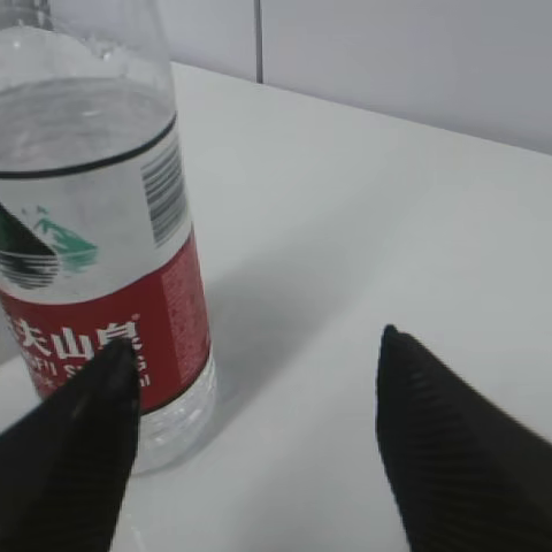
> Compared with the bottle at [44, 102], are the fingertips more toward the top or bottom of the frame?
The fingertips are closer to the bottom edge than the bottle at [44, 102].
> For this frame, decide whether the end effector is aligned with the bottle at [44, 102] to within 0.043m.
No
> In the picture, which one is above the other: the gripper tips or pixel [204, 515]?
In the picture, the gripper tips are above pixel [204, 515].
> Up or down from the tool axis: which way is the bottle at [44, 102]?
You'd move up.
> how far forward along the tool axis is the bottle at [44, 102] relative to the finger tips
That'd be 2.8cm.
